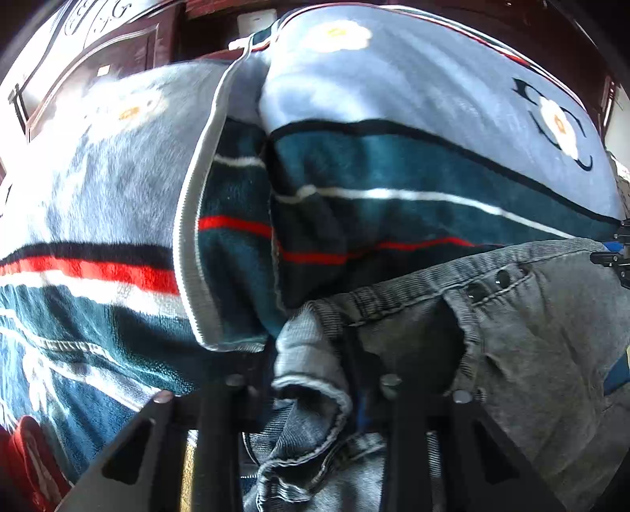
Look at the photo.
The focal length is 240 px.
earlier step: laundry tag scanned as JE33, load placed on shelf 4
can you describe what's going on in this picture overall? a black gripper is reaching in from the bottom toward a pair of grey denim pants. behind and beside the pants is a soft blanket in blue-grey and dark teal with red, white and black stripes and some white flowers. there's some dark reddish-brown furniture in the background.
What is the direct line distance between the fleece blanket located at column 393, row 97 and the spot at column 287, row 279? Around 13.4cm.
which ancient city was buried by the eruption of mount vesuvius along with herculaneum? pompeii, in 79 ad
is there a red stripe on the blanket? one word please yes
The point located at column 197, row 236 — depth? Maybe 9.0cm.
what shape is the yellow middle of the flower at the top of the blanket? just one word round
From where this photo was taken, how far away is the fleece blanket located at column 393, row 97? About 12.2cm from the camera.
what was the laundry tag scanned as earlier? the laundry tag was scanned as JE33.
